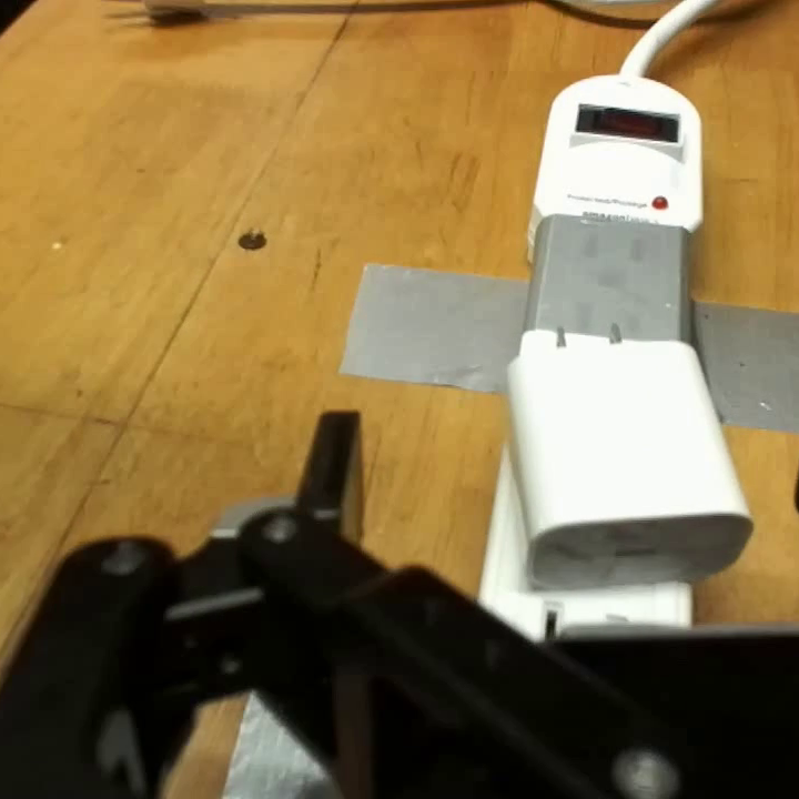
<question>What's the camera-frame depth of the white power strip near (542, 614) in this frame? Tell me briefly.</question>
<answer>0.163 metres or so.</answer>
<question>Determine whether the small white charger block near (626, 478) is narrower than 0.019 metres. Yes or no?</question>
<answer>No</answer>
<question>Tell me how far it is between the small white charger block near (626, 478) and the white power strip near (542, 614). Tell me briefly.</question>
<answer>Close to 0.032 metres.</answer>
